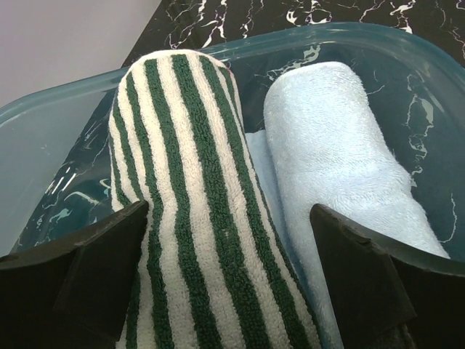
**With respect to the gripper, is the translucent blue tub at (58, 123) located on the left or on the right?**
Left

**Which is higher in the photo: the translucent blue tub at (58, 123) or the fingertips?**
The translucent blue tub at (58, 123)

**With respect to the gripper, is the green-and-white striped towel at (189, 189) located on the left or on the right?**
Left

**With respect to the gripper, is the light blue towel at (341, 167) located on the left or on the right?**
Right

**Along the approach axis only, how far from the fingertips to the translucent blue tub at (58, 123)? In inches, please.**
About 4.6 in

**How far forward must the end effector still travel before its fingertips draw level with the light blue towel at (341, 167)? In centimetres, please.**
About 2.0 cm

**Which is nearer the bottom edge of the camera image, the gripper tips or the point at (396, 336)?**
The point at (396, 336)

